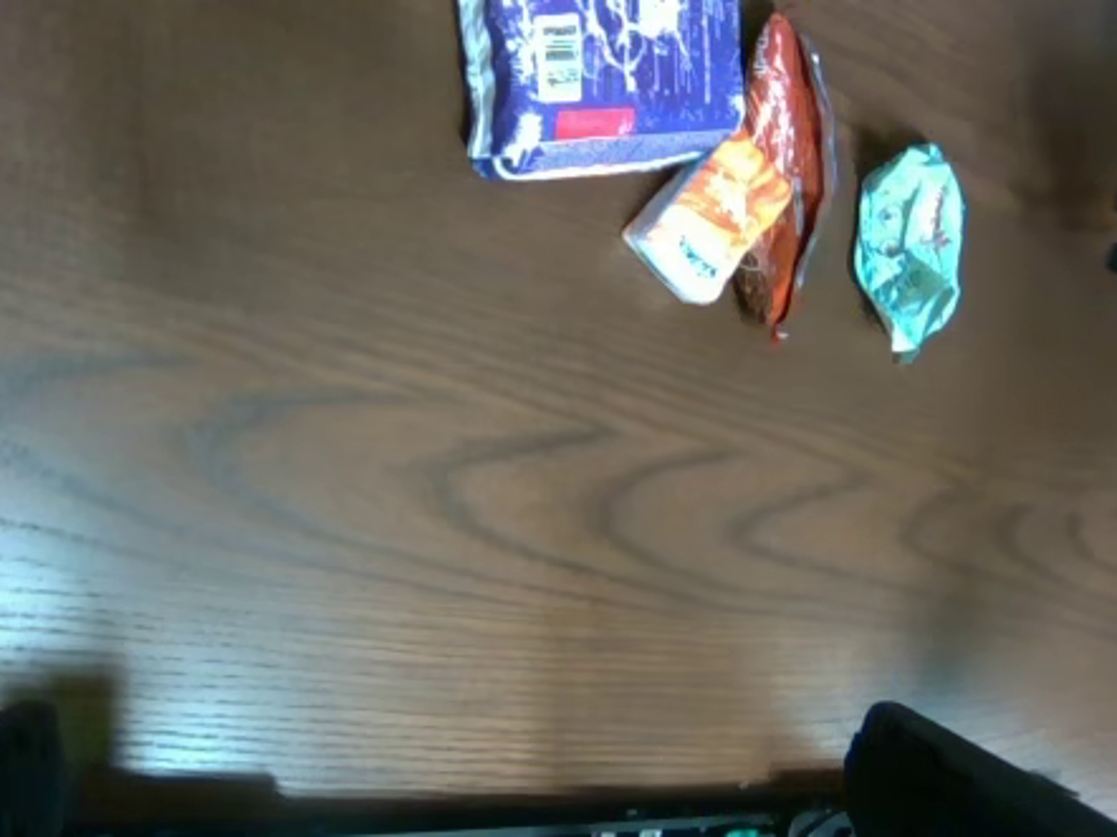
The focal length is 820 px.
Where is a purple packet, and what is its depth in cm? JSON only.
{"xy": [607, 79], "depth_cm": 34.7}
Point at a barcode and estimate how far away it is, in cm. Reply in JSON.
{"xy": [567, 51], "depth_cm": 33.9}
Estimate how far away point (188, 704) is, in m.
0.363
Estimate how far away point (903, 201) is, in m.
0.473
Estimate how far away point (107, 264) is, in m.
0.328
